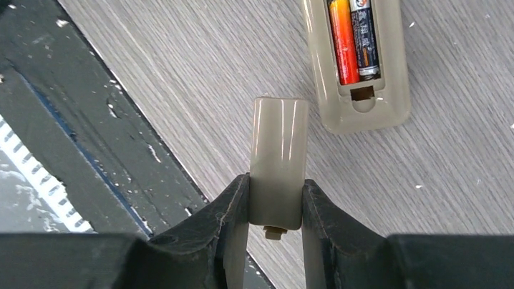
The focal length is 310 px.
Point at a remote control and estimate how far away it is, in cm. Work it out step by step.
Pixel: (366, 115)
Edge pixels: (311, 56), (403, 44)
Size in pixels = √((403 - 311)² + (56 - 44)²) = 93 px
Actual size ≈ 4.7 cm
Depth = focal length · actual size / size in pixels = 310 · 4.7 / 93 = 15.7 cm
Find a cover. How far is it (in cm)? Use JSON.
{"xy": [280, 147], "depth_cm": 13.2}
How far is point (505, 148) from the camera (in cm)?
17.4
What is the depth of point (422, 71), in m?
0.173
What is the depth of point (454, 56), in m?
0.167
